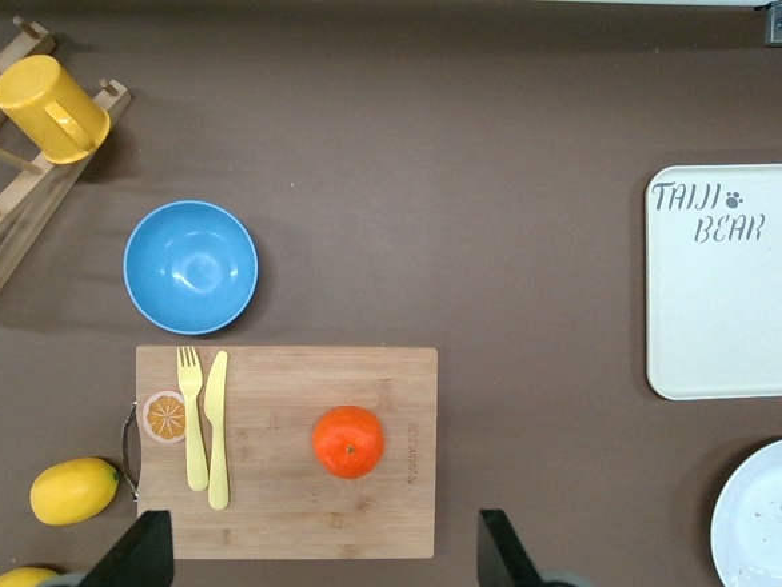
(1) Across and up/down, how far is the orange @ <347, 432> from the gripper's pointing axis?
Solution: Left 0.2 centimeters, then down 7.5 centimeters
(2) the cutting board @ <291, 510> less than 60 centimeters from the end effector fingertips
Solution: Yes
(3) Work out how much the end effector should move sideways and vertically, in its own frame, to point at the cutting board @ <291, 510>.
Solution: Left 6.6 centimeters, then down 17.9 centimeters
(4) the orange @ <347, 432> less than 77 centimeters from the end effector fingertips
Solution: Yes
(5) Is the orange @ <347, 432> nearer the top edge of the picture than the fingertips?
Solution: Yes
